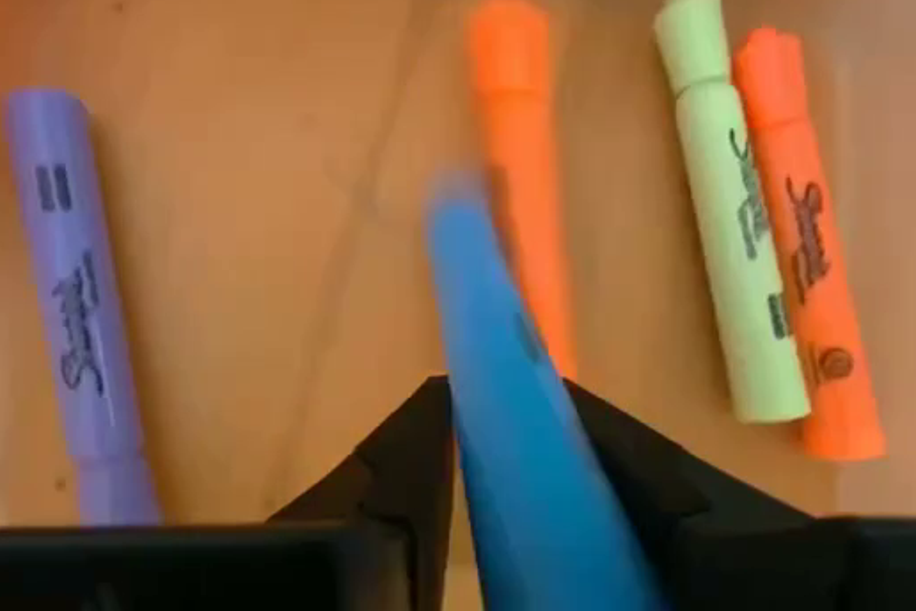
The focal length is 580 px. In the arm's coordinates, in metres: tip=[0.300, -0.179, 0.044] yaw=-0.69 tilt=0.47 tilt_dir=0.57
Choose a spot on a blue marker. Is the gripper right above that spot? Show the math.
Blue marker: pixel (524, 452)
Going straight down, the gripper lands at: (492, 397)
Gap right in the image ≈ -0.004 m
Gap up in the image ≈ -0.005 m
Image right, in the arm's axes = (cos(yaw), sin(yaw)) = (cos(-0.69), sin(-0.69)) = (0.771, -0.637)
Image up, in the arm's axes = (-sin(yaw), cos(yaw)) = (0.637, 0.771)
Move = gap right × image right + gap up × image up = -0.004 × (0.771, -0.637) + (-0.005) × (0.637, 0.771) = (-0.006, -0.001) m
New position = tip + move = (0.300, -0.179) + (-0.006, -0.001) = (0.294, -0.180) m
Distance to move = √((-0.006)² + (-0.001)²) = 0.006 m
Lined up (within 0.02 m)? 0.006 < 0.02, so yes
